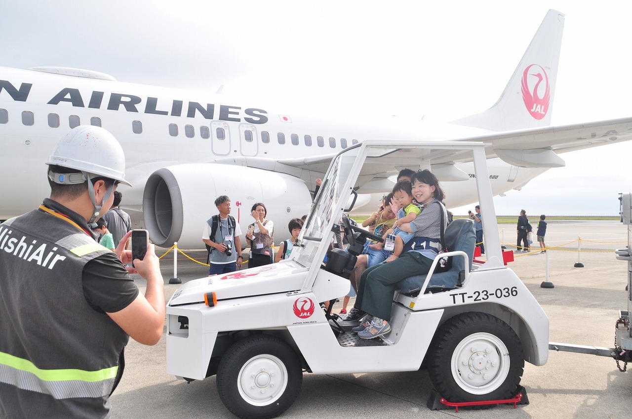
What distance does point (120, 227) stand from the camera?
20.5 ft

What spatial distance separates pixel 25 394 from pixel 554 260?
14.7 metres

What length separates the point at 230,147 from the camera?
11227 mm

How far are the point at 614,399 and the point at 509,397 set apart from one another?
933mm

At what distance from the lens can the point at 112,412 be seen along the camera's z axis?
3.58m

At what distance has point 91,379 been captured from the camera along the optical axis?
5.14ft

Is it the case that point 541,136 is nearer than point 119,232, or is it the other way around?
point 119,232

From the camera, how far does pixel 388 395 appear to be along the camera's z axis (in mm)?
3930

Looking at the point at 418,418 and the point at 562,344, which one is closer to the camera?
the point at 418,418

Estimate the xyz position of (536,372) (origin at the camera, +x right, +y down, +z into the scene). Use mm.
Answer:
(2082, 1542, 4492)

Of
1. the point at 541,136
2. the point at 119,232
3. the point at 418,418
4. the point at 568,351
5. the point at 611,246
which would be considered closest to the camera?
the point at 418,418

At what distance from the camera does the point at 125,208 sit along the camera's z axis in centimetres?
1078

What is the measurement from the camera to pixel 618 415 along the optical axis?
139 inches

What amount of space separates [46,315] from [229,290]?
6.85ft

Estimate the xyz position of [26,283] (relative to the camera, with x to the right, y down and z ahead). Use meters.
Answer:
(-0.93, 0.24, 1.54)

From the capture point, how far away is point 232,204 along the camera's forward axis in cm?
909

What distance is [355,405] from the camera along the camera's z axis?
3.73 metres

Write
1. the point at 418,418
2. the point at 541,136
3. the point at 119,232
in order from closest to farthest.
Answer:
the point at 418,418, the point at 119,232, the point at 541,136

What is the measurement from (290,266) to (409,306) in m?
1.09

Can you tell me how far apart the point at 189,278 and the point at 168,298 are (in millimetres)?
2242

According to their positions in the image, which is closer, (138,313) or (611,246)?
(138,313)

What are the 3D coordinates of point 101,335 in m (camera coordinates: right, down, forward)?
(-0.71, 0.42, 1.59)

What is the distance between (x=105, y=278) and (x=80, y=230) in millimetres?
225
